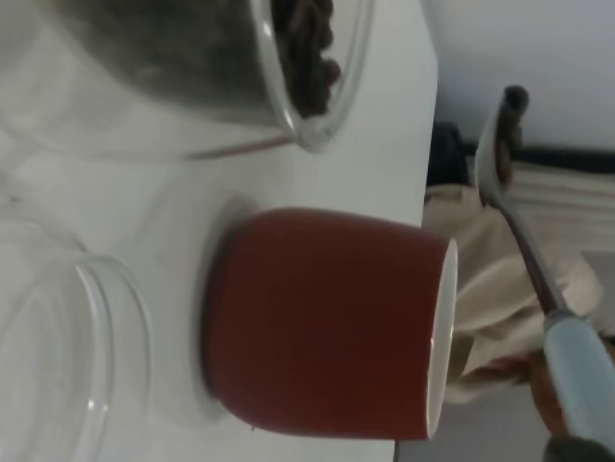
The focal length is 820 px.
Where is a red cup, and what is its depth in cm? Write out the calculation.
Position in the image: (329, 326)
Opposite edges: (315, 435), (340, 213)
Size in pixels = √((340 − 315)² + (435 − 213)²) = 223 px
Physical size ≈ 8.5 cm
Depth = focal length × physical size ÷ size in pixels = 820 × 8.5 ÷ 223 = 31.3 cm
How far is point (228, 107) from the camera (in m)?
0.145
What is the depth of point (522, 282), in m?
1.078
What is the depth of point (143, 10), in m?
0.136
